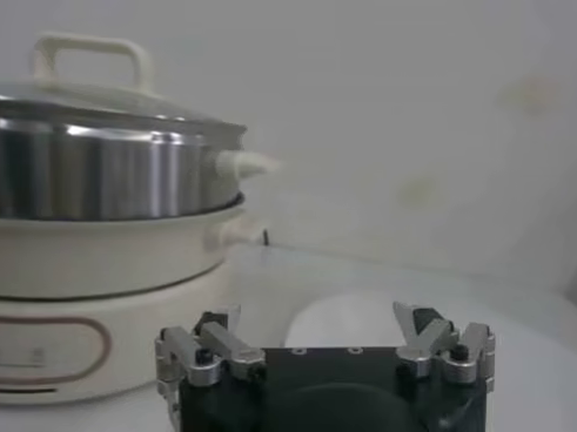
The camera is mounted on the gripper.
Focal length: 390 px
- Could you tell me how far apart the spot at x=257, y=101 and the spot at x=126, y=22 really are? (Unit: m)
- around 0.294 m
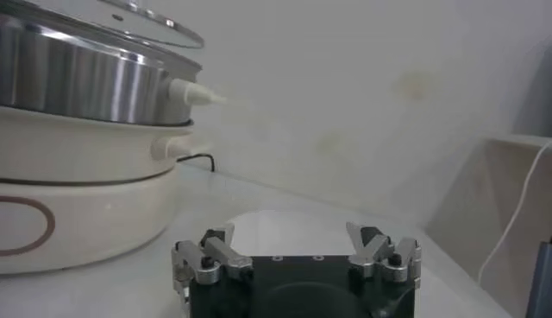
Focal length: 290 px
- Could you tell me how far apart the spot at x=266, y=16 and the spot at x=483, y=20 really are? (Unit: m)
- around 0.484 m
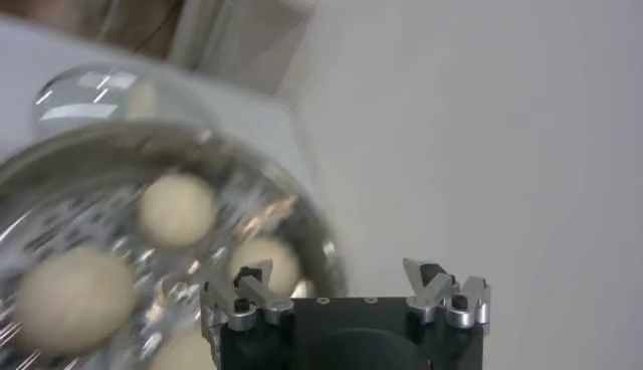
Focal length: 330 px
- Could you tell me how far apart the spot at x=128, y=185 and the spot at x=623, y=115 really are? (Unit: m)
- around 0.548 m
